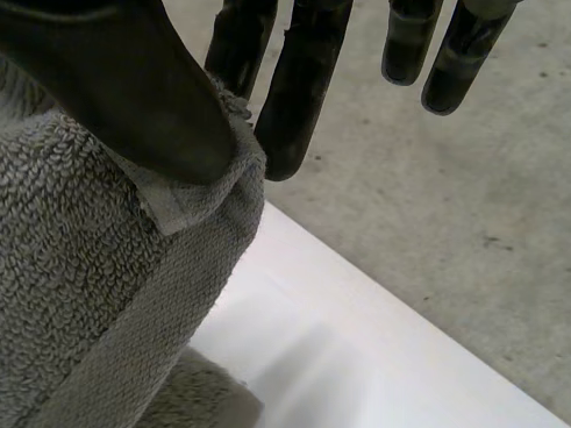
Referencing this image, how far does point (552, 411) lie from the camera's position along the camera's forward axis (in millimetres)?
465

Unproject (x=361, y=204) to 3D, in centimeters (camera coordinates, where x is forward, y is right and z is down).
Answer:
(51.9, 8.4, -1.1)

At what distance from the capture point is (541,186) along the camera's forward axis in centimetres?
45.0

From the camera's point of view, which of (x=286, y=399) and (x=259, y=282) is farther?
(x=259, y=282)

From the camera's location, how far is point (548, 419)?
44.0cm

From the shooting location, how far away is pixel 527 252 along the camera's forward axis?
0.461 metres

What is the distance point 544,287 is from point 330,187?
237 mm

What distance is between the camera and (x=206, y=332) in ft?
0.947

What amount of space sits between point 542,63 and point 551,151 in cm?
8.4

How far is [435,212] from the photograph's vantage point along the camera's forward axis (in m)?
0.490

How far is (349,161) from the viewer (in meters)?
0.520

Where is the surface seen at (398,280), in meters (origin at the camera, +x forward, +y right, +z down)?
(0.511, 0.123, 0.073)

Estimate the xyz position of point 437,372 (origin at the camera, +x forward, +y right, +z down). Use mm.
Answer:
(402, 131, 137)

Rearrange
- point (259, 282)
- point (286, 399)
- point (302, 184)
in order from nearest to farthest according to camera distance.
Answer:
point (286, 399)
point (259, 282)
point (302, 184)

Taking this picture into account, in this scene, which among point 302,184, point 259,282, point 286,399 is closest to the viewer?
point 286,399

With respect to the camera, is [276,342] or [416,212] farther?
[416,212]

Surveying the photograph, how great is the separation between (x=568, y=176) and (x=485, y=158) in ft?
0.240

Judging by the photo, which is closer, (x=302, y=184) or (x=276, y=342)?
(x=276, y=342)

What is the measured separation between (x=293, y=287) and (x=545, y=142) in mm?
278

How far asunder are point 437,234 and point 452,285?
5.6 cm

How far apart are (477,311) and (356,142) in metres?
0.218

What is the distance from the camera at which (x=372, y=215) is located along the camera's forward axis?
20.29 inches

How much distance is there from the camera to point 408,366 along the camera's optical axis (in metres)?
0.383
